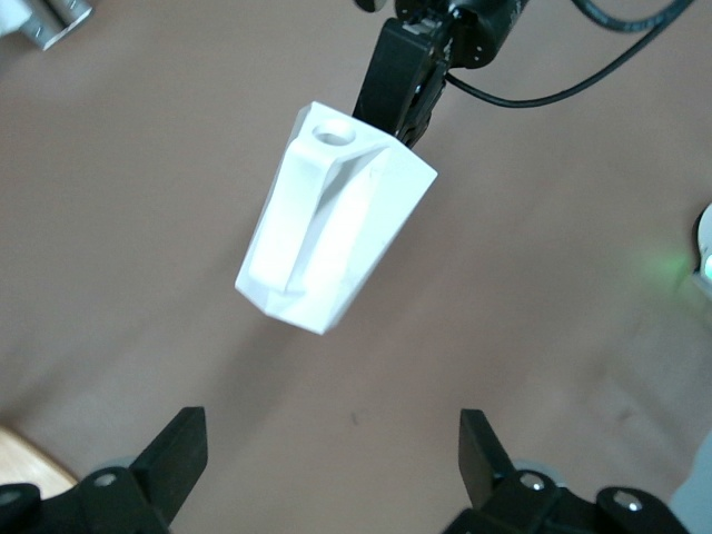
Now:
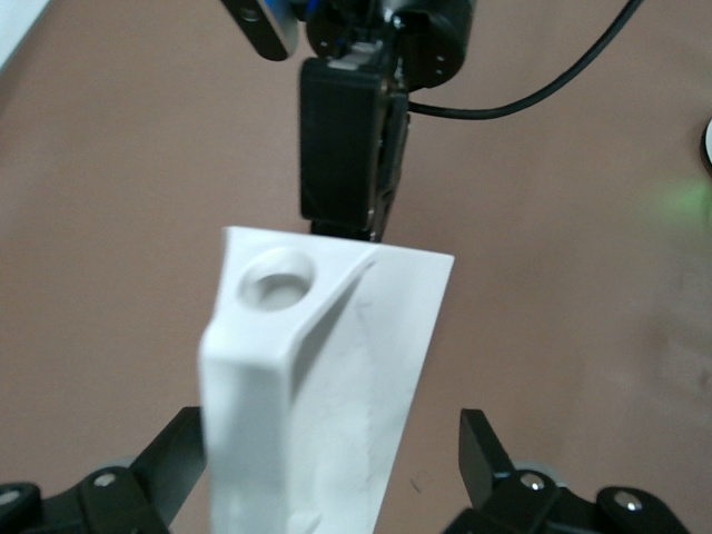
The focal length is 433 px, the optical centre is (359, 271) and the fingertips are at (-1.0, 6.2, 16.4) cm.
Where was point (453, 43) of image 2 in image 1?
[490, 41]
